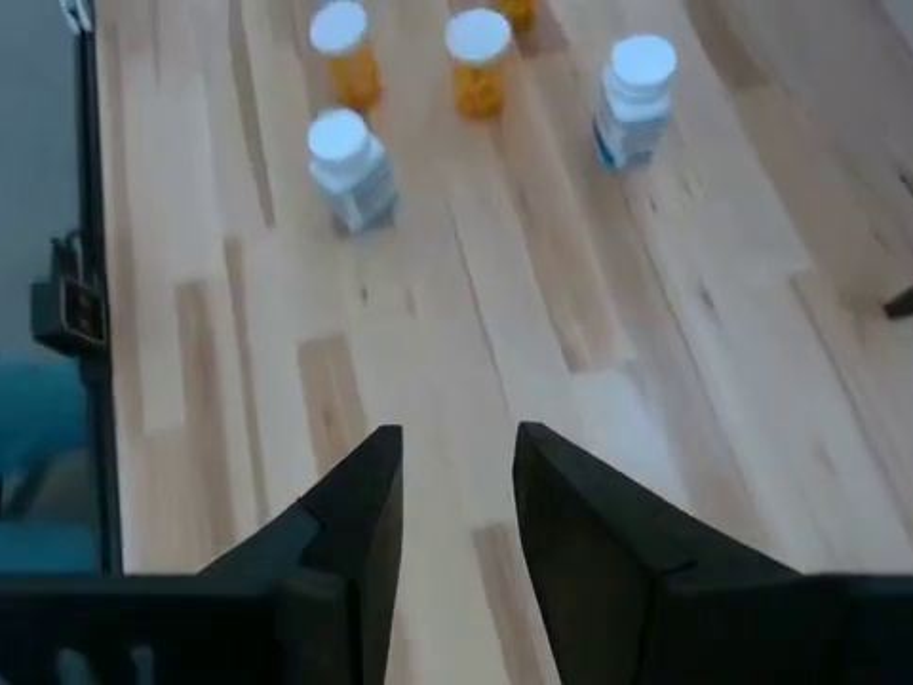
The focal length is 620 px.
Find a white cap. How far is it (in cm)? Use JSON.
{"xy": [480, 29], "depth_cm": 41.9}
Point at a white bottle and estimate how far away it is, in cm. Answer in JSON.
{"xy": [641, 69], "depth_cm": 37.0}
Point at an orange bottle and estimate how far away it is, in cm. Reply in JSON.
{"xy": [358, 56], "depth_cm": 45.1}
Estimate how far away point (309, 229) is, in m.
0.478
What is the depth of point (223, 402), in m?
0.449
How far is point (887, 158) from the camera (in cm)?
40.3
